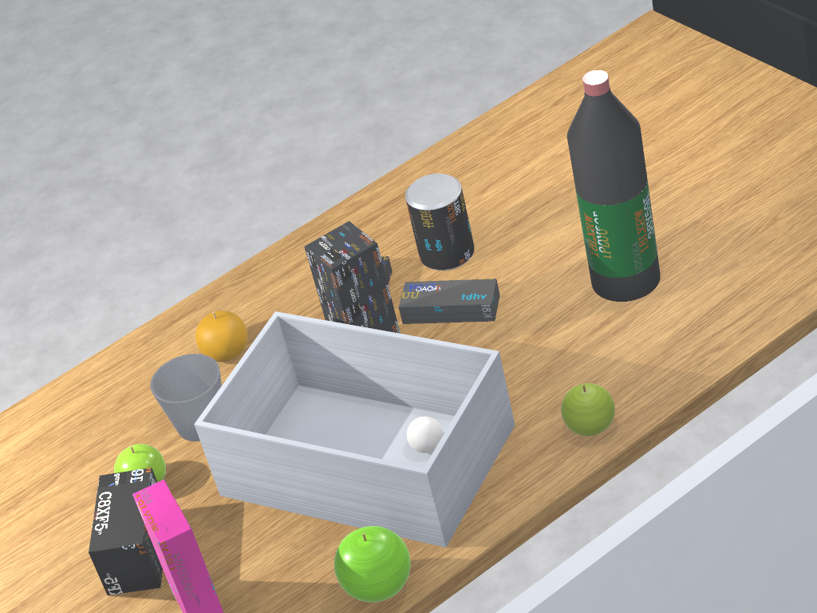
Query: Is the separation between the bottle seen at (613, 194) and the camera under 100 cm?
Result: no
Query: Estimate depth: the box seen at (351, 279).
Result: I'd estimate 231 cm.
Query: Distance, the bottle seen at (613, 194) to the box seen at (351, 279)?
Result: roughly 33 cm
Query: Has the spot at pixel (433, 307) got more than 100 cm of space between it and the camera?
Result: yes
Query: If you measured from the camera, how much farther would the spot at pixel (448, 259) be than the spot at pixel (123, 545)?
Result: Roughly 36 cm.
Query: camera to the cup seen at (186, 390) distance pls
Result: About 240 cm from the camera.
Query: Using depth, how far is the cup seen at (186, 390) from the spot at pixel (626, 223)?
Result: Estimated: 58 cm.
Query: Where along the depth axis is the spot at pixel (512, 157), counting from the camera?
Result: Depth: 269 cm.
